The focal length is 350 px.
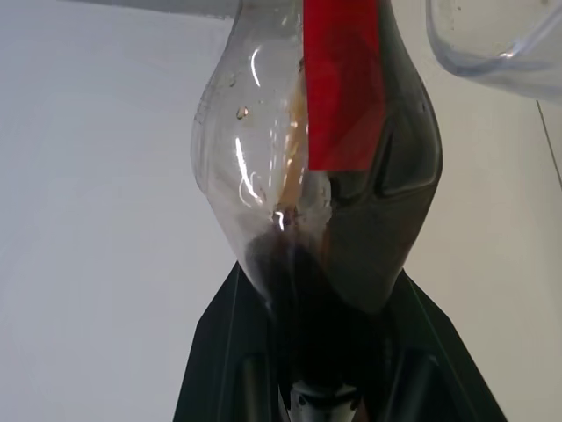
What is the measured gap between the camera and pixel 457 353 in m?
0.06

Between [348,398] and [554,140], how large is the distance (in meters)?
0.29

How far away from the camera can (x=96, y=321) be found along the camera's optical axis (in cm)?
41.0

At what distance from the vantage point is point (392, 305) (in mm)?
70

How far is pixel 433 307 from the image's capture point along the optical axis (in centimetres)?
7.0

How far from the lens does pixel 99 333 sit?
0.41m

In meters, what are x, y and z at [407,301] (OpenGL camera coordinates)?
(0.026, -0.018, -0.070)

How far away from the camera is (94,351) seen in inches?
15.86

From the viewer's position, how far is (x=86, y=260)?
16.59 inches

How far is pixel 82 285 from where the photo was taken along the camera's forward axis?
41.6 centimetres

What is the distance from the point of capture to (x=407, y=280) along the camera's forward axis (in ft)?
0.24

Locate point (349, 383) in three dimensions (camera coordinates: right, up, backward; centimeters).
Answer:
(1.4, -3.4, -6.9)

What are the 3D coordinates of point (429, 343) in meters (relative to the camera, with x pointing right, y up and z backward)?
(0.028, -0.024, -0.064)
